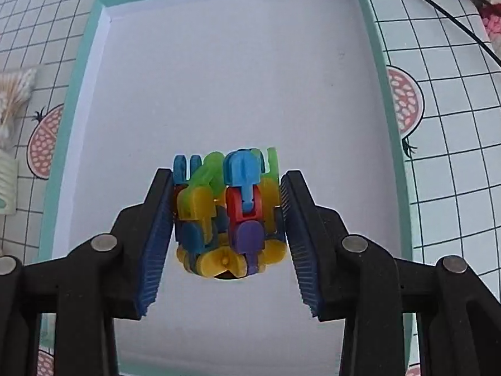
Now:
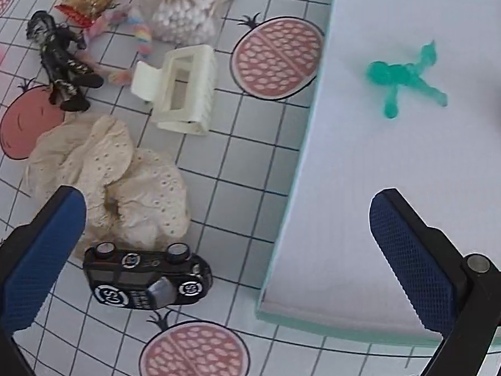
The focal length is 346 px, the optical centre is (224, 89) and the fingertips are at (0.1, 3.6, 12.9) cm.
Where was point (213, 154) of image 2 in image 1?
[20, 226]
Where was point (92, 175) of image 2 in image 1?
out of view
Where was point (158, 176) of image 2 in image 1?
out of view
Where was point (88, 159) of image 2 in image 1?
out of view
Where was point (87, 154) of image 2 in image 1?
out of view
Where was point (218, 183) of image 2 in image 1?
[24, 246]
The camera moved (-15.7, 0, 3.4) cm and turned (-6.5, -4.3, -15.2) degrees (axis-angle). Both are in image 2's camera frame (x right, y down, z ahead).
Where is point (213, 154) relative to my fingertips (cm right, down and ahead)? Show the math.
In image 1: (20, 226)
Lens distortion: too large to triangulate
Estimated depth ≈ 21.4 cm
Right of the camera = (x - centre x) * depth / focal length = (213 - 224) * 21.4 / 346 = -0.7 cm
Down from the camera = (y - centre y) * depth / focal length = (154 - 89) * 21.4 / 346 = 4.0 cm
From the fingertips = (right, down, depth) - fingertips = (-0.7, 4.0, 21.4) - (0.1, 3.6, 12.9) = (-0.8, 0.4, 8.5) cm
Between the fingers? no
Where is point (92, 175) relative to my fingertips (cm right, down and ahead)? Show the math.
In image 1: out of view, so can't triangulate
Estimated depth ≈ 18.4 cm
Right of the camera ≈ -7.6 cm
Down from the camera ≈ 5.0 cm
From the fingertips = (right, down, depth) - fingertips = (-7.6, 5.0, 18.4) - (0.1, 3.6, 12.9) = (-7.7, 1.4, 5.5) cm
Between the fingers? no
